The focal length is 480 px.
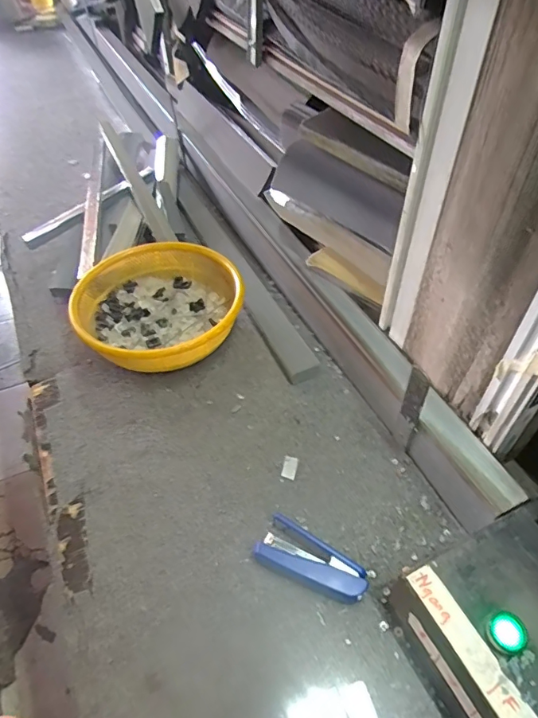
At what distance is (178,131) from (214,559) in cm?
90.8

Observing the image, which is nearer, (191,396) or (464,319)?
(464,319)

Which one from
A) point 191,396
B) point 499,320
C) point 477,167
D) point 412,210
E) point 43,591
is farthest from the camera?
point 43,591

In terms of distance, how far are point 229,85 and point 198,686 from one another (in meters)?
0.993

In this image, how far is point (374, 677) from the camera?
1.372 feet

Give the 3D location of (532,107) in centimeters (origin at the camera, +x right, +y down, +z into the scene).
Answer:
(17.2, -16.4, 31.1)

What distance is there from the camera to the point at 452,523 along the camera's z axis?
0.505m

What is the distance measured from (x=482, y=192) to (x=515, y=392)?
0.578 feet

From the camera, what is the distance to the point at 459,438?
0.473m

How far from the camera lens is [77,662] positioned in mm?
431

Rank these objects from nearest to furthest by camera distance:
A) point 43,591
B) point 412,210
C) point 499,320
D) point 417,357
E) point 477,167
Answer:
point 477,167 → point 499,320 → point 412,210 → point 417,357 → point 43,591

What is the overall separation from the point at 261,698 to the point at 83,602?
189 mm

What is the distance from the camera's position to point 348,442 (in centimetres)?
58.2

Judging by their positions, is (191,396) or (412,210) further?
(191,396)

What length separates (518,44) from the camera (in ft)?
1.024

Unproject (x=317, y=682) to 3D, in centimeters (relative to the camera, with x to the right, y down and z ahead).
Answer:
(4.3, 28.3, 41.6)

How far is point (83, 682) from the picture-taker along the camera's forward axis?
0.421m

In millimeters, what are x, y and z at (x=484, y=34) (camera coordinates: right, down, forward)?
(153, -231, 338)

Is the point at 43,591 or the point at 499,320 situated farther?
the point at 43,591

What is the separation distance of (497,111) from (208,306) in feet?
1.497

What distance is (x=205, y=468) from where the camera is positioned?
559mm

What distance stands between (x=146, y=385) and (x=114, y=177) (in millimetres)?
470

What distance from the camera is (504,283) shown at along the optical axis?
1.301 feet
